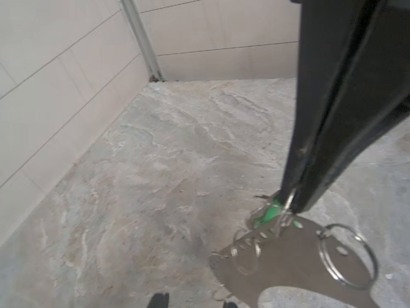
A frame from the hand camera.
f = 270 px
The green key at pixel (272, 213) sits 4.9 centimetres from the gripper's fingertips.
